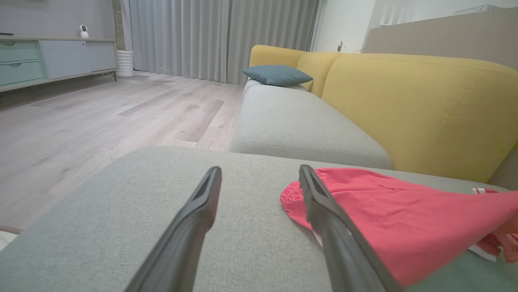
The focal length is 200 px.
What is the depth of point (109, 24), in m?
2.63
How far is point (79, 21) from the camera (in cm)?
217.8
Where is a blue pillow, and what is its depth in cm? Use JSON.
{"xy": [277, 75], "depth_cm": 163.6}
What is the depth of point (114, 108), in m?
1.66
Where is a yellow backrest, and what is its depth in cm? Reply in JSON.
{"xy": [404, 101], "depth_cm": 70.5}
